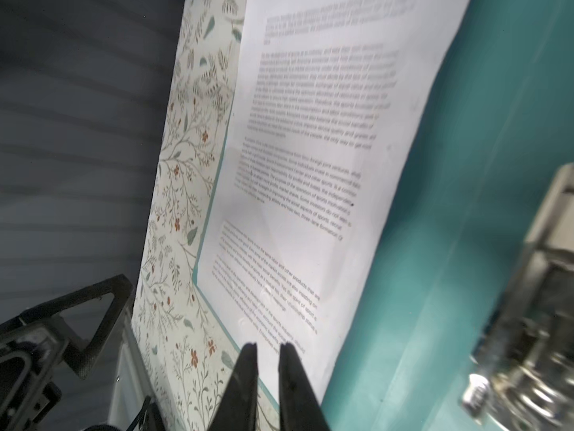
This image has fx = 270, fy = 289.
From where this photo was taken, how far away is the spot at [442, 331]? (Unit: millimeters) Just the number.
135
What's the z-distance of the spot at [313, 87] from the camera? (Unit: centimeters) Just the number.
20.0
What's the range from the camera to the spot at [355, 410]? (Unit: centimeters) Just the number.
16.4
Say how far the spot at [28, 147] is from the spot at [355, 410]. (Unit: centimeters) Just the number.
50.6
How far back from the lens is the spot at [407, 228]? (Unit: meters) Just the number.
0.147
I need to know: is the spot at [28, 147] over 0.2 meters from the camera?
Yes.
